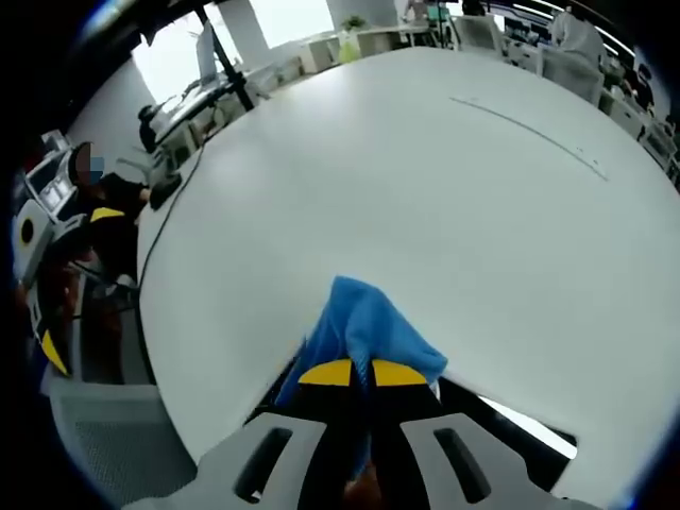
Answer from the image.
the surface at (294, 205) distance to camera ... 8.6 inches.
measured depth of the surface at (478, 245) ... 6.0 inches.
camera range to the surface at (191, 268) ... 8.5 inches.
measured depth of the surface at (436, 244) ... 6.4 inches.
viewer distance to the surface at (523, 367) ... 4.1 inches.
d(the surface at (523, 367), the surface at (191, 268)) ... 12.9 inches.
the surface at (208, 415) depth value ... 5.1 inches.
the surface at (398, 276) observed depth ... 6.2 inches.
